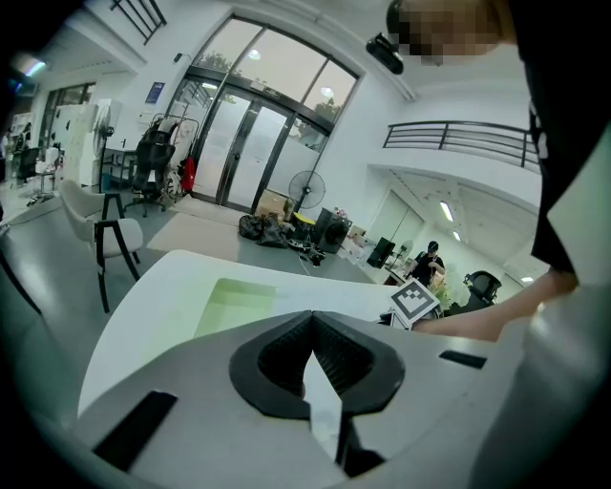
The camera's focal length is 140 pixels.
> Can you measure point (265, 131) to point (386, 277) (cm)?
around 488.1 cm
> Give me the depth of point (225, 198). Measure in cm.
around 280.0 cm
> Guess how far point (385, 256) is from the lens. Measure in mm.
around 4460 mm
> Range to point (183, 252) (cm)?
around 33.6 cm
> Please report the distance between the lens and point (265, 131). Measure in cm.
around 247.2 cm
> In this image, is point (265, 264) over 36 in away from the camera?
yes
